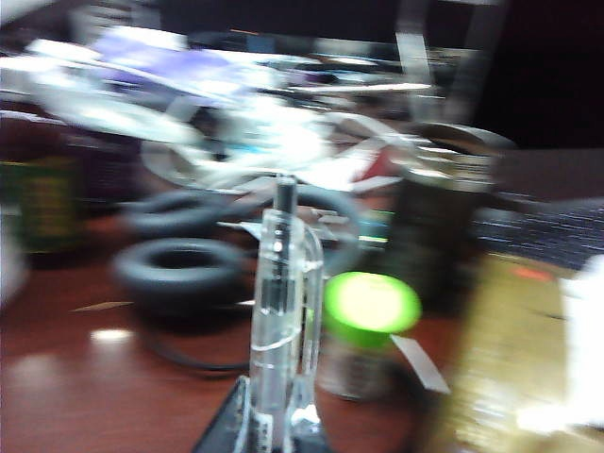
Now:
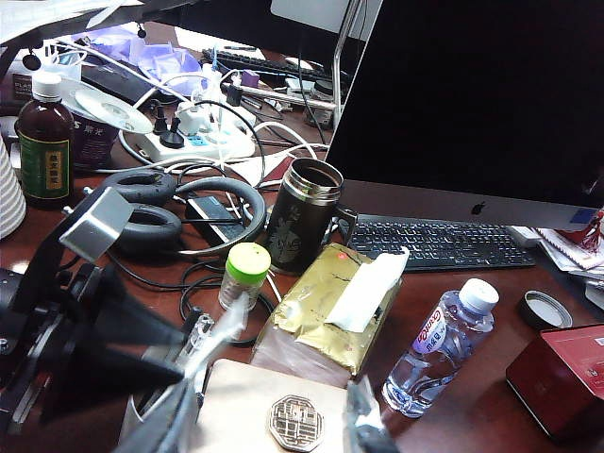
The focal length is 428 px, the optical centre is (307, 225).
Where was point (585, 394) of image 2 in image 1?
out of view
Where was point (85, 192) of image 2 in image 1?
[101, 235]
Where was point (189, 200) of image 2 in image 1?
[243, 224]
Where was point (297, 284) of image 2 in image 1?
[472, 340]
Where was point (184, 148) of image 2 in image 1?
[228, 160]
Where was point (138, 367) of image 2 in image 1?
out of view
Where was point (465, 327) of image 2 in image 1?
out of view
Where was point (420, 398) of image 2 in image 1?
out of view
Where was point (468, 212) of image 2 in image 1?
out of view
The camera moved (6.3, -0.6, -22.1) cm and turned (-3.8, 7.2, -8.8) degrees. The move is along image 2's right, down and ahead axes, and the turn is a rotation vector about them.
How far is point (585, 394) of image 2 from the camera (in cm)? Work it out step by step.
Same point in image 1: out of view, so can't triangulate
Depth by eye: about 48.3 cm
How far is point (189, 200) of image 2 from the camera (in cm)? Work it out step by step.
Same point in image 1: (243, 224)
Lens distortion: small
Without the rotation = (243, 224) rotated by (3.8, -7.2, 8.8) degrees = (190, 181)
Shift in y = 181 - 200 = -19 px
Pixels from centre = 181 - 225 = -44 px
Depth = (focal length * move down - pixels from centre * move ahead) / shift = (428 * (-0.6) - (-44) * (-22.1)) / (-19) = (-256.8 - 972.4) / (-19) = -1229.2 / (-19) = 64.7 cm
